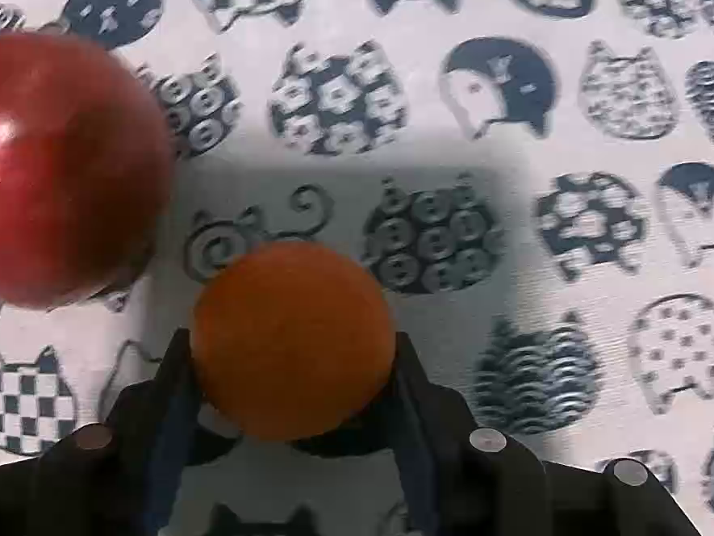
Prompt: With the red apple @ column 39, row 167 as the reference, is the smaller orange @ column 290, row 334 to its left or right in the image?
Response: right

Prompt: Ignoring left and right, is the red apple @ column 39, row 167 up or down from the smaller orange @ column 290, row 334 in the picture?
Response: up

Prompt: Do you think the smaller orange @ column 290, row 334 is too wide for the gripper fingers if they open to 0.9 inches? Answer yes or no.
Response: Yes.

